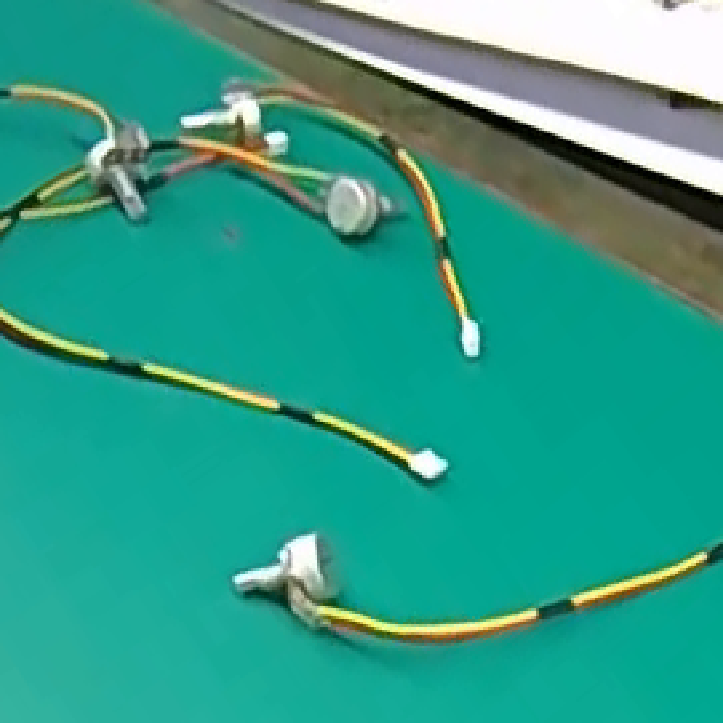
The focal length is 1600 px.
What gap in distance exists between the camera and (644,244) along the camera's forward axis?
0.49m

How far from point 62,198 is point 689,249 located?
0.19 m

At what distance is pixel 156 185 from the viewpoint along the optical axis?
512mm

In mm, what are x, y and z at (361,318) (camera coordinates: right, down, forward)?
(0, -12, 472)

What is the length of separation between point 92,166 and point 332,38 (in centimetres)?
10.9

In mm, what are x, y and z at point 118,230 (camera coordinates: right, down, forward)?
(-74, -39, 499)

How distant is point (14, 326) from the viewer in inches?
18.42

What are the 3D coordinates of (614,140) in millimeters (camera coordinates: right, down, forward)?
(82, -71, 515)

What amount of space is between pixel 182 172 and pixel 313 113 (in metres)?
0.05

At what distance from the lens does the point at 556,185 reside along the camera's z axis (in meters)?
0.51

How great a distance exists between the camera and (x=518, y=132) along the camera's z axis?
0.53m

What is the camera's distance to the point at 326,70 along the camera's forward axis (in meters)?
0.57

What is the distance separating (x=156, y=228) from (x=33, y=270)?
0.130 ft

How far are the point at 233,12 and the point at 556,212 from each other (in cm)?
15.9

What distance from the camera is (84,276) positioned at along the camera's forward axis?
48.6 cm

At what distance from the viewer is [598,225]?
0.50 m

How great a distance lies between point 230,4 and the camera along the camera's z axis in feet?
1.94

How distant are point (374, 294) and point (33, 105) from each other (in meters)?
0.13
